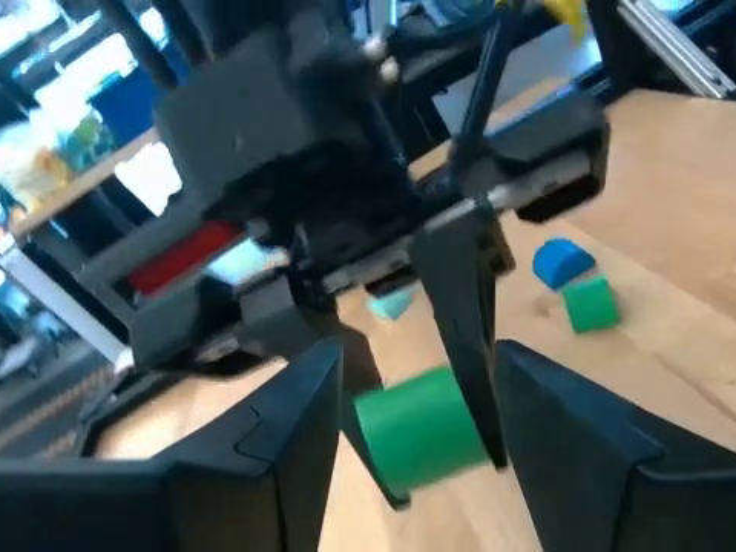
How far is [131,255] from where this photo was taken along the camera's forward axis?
6.876ft

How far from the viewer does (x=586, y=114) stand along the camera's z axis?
0.484ft

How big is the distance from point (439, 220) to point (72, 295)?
244.3 centimetres

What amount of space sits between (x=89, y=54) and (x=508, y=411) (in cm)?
386.2

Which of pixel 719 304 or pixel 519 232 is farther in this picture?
pixel 519 232

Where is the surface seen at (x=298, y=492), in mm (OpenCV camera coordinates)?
(-9, 29, 66)

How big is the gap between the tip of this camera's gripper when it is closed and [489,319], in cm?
7.1

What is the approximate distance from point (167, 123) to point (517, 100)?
0.60 meters

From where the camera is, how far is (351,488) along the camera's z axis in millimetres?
329

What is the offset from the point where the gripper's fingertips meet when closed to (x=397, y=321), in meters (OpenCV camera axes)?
(0.015, 0.020, 0.336)

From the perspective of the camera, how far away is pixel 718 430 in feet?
0.78

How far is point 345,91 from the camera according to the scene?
0.464 ft

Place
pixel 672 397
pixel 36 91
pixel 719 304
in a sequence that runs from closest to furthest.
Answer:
pixel 672 397
pixel 719 304
pixel 36 91

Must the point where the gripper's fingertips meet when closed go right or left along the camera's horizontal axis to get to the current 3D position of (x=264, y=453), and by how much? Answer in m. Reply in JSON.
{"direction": "left", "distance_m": 0.025}

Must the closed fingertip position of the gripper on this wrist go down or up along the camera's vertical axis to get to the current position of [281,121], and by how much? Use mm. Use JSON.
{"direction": "up", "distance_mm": 61}

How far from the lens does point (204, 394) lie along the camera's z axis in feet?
1.71

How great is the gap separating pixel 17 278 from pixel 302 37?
249.0 cm

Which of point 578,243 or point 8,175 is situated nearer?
point 578,243

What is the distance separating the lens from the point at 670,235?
1.148 feet

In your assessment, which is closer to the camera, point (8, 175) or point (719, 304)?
point (719, 304)

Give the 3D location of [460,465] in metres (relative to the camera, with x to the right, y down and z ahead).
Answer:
(0.027, 0.055, 0.142)

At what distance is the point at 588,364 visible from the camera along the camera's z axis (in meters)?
0.31

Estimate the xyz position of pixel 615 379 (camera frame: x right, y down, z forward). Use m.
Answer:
(0.146, 0.061, 0.288)

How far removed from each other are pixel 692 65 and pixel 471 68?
0.43 m

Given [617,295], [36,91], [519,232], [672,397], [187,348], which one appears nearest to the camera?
[187,348]

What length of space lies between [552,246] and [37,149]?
2121 mm

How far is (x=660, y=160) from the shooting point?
0.42 meters
